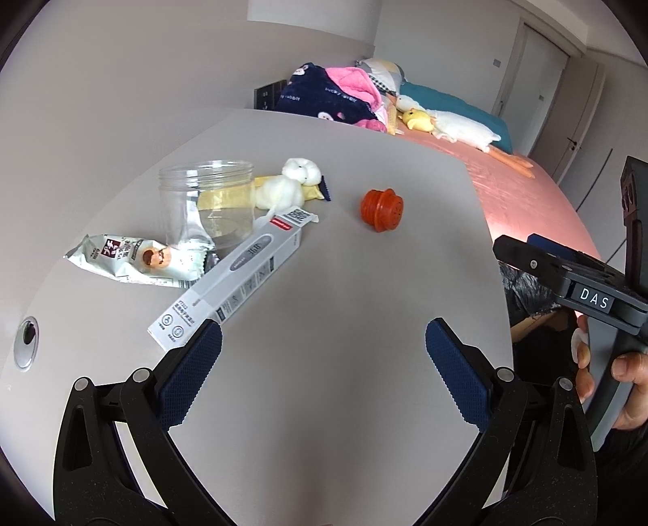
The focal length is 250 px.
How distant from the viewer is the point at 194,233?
0.546ft

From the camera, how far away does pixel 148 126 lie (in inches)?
9.95

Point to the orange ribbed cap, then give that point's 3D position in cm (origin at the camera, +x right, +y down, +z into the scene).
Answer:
[382, 211], at (5.3, -4.4, 22.6)

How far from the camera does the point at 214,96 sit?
0.365m

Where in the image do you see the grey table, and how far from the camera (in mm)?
(324, 324), 181 mm

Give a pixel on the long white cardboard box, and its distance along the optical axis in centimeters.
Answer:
[239,279], 16.5 centimeters

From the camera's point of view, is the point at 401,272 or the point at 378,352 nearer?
the point at 378,352

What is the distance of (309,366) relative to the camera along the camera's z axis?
0.160 metres

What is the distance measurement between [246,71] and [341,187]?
39.1cm

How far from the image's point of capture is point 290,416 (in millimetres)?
136

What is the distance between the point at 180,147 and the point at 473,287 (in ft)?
1.513

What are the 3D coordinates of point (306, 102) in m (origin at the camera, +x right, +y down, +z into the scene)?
(-0.045, -0.387, 0.536)

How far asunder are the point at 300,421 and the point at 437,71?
10.450ft

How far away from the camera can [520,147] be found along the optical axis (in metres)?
2.938

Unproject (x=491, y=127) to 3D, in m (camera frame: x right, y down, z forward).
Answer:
(1.274, -0.994, 1.397)

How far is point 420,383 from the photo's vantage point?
0.518ft

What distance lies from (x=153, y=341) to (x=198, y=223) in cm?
9.7

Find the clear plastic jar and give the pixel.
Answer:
(206, 202)

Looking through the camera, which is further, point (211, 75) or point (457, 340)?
point (211, 75)

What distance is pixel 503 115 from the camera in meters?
2.817

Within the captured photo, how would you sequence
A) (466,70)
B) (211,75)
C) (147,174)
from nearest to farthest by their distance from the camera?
(147,174)
(211,75)
(466,70)
